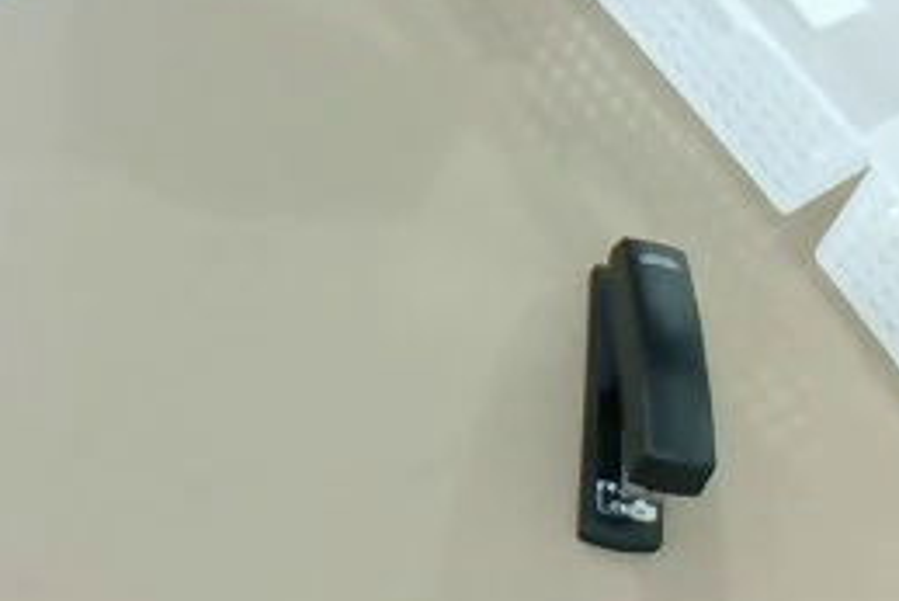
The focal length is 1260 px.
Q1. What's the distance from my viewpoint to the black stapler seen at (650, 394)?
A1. 16.8 in, roughly.

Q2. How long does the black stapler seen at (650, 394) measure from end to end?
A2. Best guess, 4.6 in.

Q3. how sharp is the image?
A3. it's fairly soft and a bit blurry, without much fine detail.

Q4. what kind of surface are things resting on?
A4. it's a smooth, plain surface in a beige-brown colour.

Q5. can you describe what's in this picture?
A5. a black stapler sits on a plain beige-brown surface, with part of a white object with a pattern of small holes in the top right corner.

